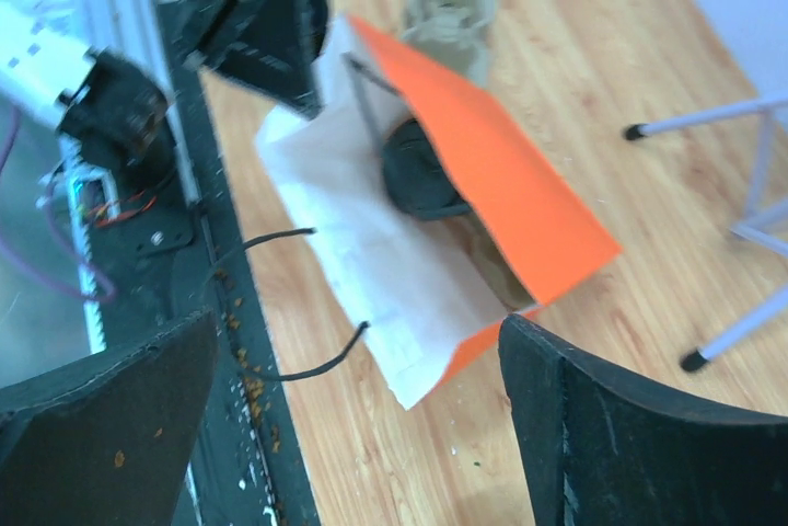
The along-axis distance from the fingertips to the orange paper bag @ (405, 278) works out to 15.1 cm.
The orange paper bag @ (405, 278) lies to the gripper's right.
